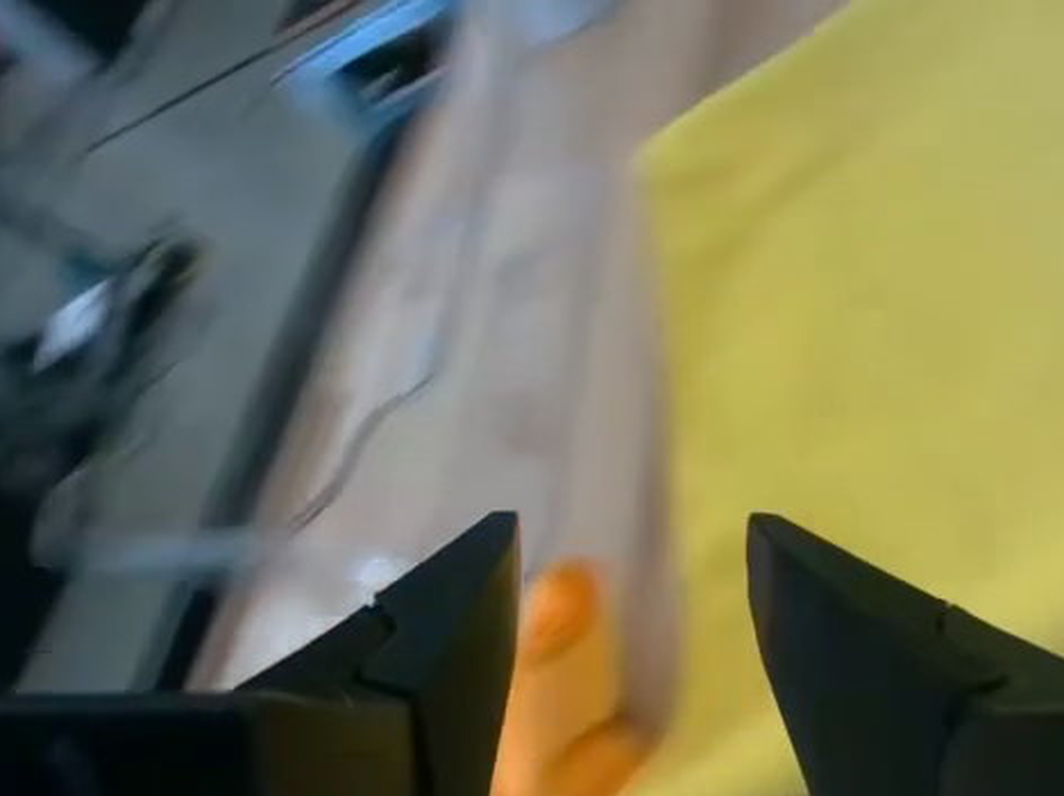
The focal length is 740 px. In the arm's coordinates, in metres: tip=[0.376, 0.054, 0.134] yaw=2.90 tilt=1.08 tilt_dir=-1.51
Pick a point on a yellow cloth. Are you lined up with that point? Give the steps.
Yellow cloth: pixel (972, 200)
Going straight down, the gripper lands at: (837, 735)
Gap right in the image ~ 0.086 m
Gap up in the image ~ 0.158 m
Image right, in the arm's axes = (cos(yaw), sin(yaw)) = (cos(2.90), sin(2.90)) = (-0.971, 0.239)
Image up, in the arm's axes = (-sin(yaw), cos(yaw)) = (-0.239, -0.971)
Move = gap right * image right + gap up * image up = 0.086 * (-0.971, 0.239) + 0.158 * (-0.239, -0.971) = (-0.121, -0.133) m
Target = tip + move = (0.376, 0.054) + (-0.121, -0.133) = (0.255, -0.079) m
Length of the move = sqrt((-0.121)**2 + (-0.133)**2) = 0.180 m
Lined up (within 0.02 m)? 0.180 >= 0.02, so no
